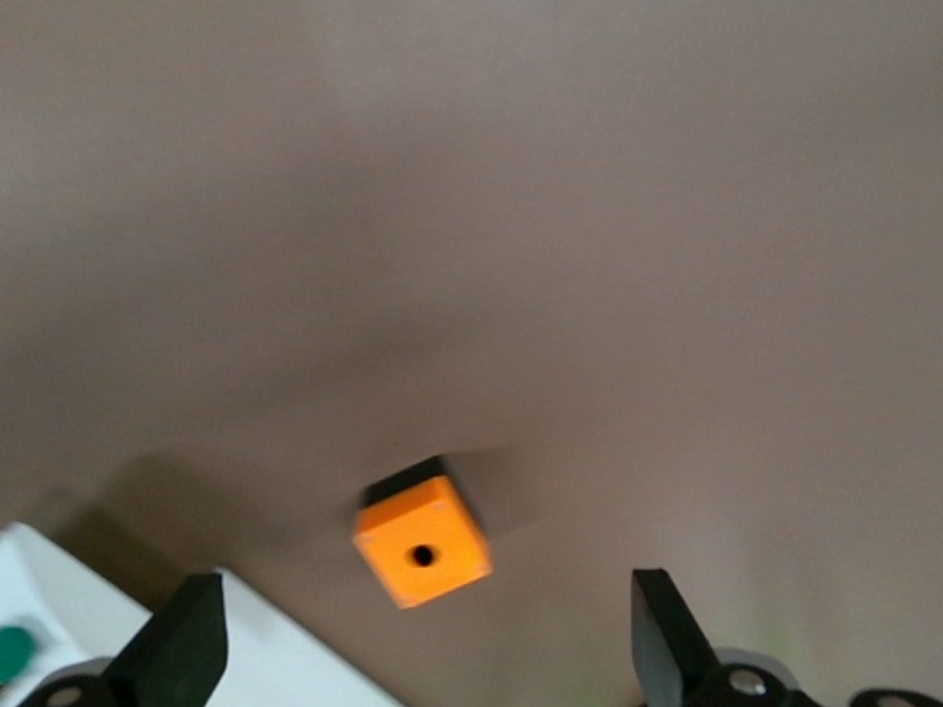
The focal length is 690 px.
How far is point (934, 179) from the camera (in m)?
0.494
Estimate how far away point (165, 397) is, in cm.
52.6
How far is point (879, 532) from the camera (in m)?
0.610
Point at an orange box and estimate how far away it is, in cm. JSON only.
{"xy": [420, 540], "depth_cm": 51.1}
